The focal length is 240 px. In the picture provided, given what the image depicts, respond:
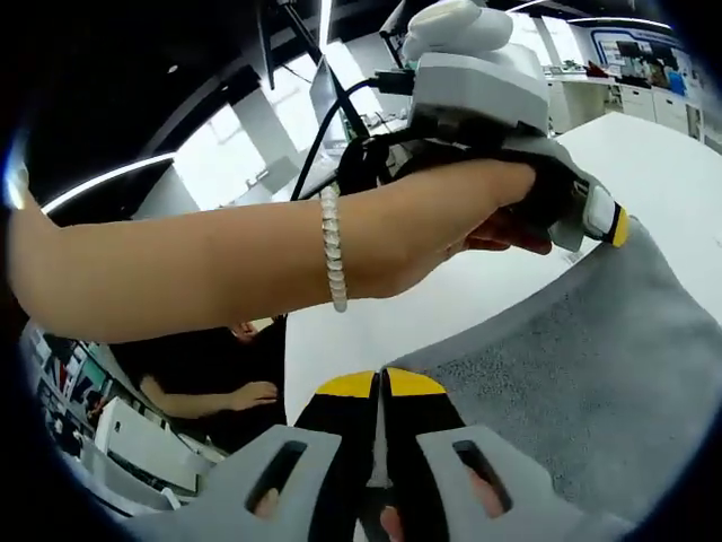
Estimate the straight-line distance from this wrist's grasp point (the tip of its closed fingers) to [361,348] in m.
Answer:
0.123

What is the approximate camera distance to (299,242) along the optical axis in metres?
0.091

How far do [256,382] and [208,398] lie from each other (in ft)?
0.506

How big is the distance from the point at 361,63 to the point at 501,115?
4.595m

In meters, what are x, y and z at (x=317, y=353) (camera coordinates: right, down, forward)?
(-0.068, 0.108, 0.266)

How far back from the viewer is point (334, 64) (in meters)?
3.083

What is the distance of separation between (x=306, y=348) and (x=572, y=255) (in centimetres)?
33.2

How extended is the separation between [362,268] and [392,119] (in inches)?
114.83

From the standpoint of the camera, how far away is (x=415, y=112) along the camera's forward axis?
0.094 metres

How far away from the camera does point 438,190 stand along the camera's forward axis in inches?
3.47

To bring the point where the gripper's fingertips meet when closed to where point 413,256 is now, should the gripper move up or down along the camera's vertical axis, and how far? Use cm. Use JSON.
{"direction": "up", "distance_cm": 5.8}

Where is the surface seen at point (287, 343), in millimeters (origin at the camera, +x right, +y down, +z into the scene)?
(-122, 113, 306)

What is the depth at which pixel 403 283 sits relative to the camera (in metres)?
0.110

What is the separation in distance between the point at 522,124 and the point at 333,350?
26.8 cm

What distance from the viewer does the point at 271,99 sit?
327.2 centimetres

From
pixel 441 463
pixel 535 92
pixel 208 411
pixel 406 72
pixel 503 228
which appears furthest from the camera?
pixel 208 411

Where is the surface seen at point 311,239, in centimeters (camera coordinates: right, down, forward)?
(-2.4, -0.9, 9.2)

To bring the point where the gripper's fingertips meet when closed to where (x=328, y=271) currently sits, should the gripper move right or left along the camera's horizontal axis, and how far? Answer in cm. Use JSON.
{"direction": "left", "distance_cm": 2.9}

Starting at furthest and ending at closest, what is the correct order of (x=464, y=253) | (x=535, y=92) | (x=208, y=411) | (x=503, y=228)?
(x=208, y=411), (x=464, y=253), (x=503, y=228), (x=535, y=92)

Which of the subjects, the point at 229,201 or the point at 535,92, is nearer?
the point at 535,92

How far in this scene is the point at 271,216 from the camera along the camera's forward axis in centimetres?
9.4

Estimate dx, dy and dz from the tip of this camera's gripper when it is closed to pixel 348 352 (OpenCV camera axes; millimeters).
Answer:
(-40, 43, 120)

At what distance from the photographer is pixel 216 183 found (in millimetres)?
3698

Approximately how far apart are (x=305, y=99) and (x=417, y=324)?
4.526m

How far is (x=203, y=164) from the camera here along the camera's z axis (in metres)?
3.456

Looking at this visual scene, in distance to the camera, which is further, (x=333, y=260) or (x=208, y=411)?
(x=208, y=411)

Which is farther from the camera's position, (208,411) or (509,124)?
(208,411)
